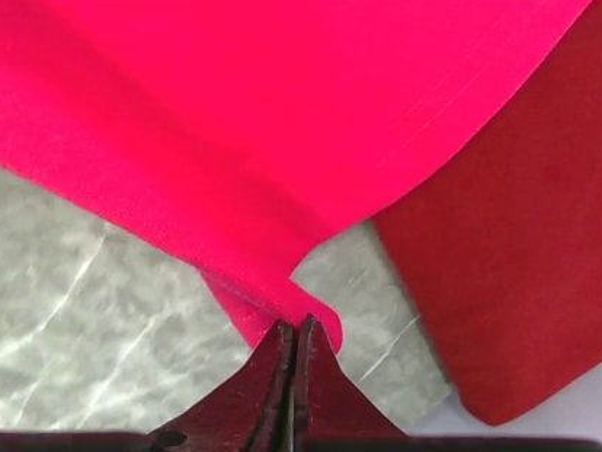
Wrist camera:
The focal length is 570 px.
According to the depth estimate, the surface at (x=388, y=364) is 0.262 metres from the camera.
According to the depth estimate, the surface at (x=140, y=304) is 0.223 metres from the camera.
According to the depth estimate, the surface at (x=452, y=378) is 0.255 metres from the camera.
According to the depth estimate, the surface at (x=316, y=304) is 0.172 metres from the camera.
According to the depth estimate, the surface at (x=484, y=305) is 0.227 metres from the camera.
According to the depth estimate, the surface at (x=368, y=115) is 0.198 metres from the camera.
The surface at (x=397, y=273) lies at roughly 0.248 metres from the camera.
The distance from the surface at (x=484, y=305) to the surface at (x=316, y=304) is 0.089 metres.
